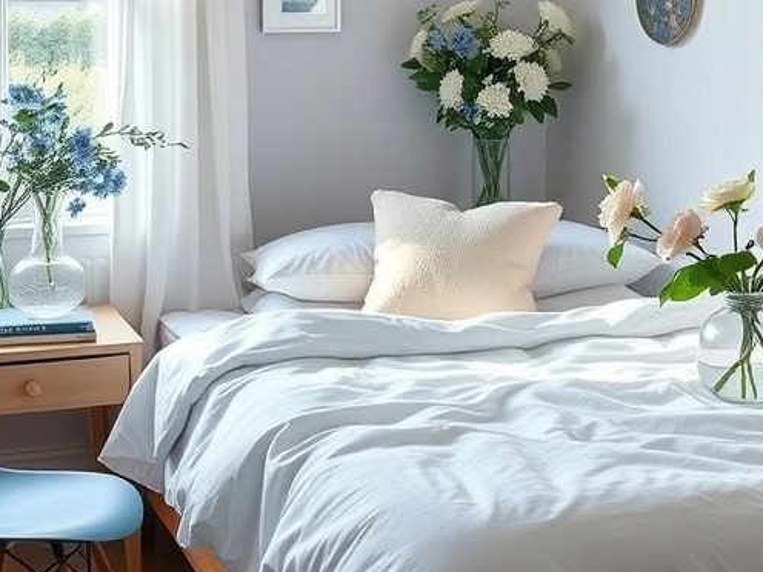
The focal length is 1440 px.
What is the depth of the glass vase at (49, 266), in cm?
338.1
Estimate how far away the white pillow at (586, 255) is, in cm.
357.6
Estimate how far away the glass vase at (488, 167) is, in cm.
405.9
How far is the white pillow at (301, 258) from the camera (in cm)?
360.5
